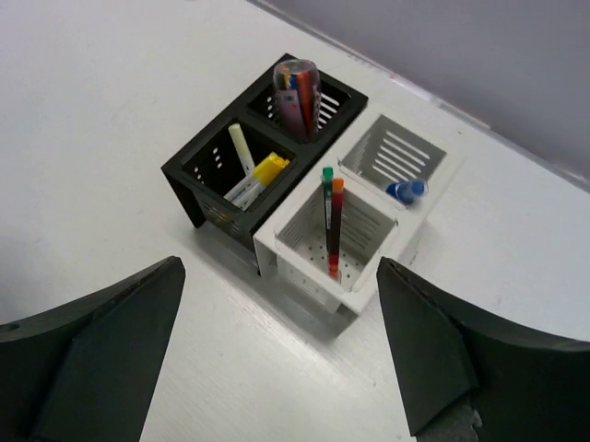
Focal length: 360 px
Of the pair pixel [362, 331] and pixel [419, 413], the one farther out is pixel [362, 331].
Comparing pixel [425, 405] and pixel [502, 258], the more distant object is pixel [502, 258].
Seen from the camera, pixel [539, 257] lies further off than pixel [409, 392] by about 324 mm.
From the look of it, pixel [526, 246] is 442 mm from the camera.
The estimated distance from pixel [539, 257] to pixel [419, 413] is 424 mm.
In the real scene, pixel [502, 258] and pixel [526, 246] are separated by 38 mm, point to point.
Taking depth into account, pixel [409, 392] and pixel [362, 331] are 294 mm apart.
